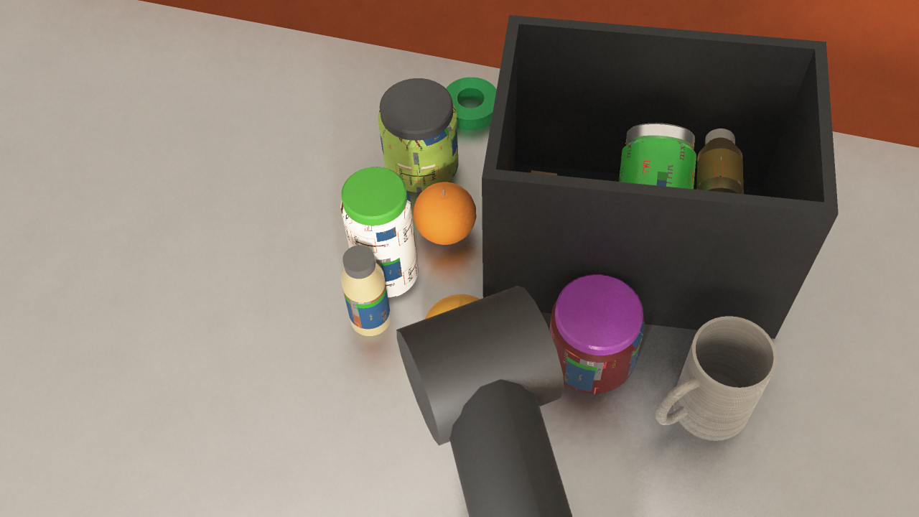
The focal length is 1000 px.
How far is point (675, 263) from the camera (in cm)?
92.8
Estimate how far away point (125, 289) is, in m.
1.07
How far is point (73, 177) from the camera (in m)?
1.15
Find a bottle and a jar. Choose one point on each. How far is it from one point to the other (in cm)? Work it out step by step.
Bottle: pixel (365, 291), depth ≈ 96.0 cm
Jar: pixel (596, 332), depth ≈ 91.9 cm
Gap across the image ≈ 22.0 cm
Depth gap = 96.0 − 91.9 = 4.1 cm
Distance = √(gap across the image² + depth gap²) = √(22.0² + 4.1²) = 22.4 cm
